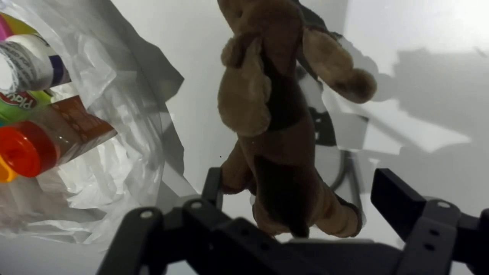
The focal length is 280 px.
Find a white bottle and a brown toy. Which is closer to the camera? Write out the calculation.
White bottle: at (29, 59), depth ≈ 22.2 cm
Brown toy: at (267, 166), depth ≈ 19.2 cm
Depths: 19.2 < 22.2
Closer: brown toy
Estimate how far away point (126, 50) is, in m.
0.263
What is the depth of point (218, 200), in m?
0.132
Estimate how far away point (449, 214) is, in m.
0.110
